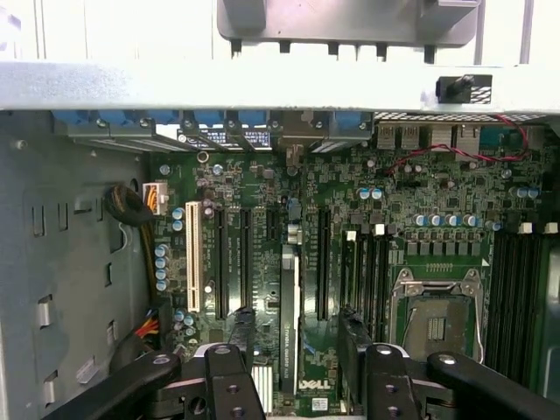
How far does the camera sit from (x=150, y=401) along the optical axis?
85mm

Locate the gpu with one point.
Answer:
(290, 319)

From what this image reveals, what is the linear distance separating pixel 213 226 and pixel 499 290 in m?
0.24

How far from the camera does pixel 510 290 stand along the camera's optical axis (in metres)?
0.28

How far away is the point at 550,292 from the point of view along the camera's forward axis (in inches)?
11.00

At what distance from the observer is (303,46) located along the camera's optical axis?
279 mm

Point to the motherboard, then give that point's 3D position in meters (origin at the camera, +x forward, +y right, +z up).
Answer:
[411, 200], at (0.273, 0.105, 0.010)

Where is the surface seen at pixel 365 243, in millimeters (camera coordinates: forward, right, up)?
(275, 69, -24)

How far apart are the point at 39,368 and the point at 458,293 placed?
285mm

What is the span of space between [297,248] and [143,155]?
142 millimetres

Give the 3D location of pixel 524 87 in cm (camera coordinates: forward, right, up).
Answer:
(11.9, 8.6, 4.4)

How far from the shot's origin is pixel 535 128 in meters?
0.24

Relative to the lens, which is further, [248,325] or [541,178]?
[541,178]

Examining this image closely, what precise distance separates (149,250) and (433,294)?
0.23m

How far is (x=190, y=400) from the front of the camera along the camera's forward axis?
3.51 inches

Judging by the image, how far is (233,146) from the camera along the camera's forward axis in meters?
0.23

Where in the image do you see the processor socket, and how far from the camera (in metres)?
[438,319], 0.282 metres

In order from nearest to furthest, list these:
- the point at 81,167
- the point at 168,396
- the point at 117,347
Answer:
the point at 168,396
the point at 81,167
the point at 117,347

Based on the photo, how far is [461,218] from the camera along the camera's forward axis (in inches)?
10.79

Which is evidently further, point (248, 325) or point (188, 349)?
point (188, 349)
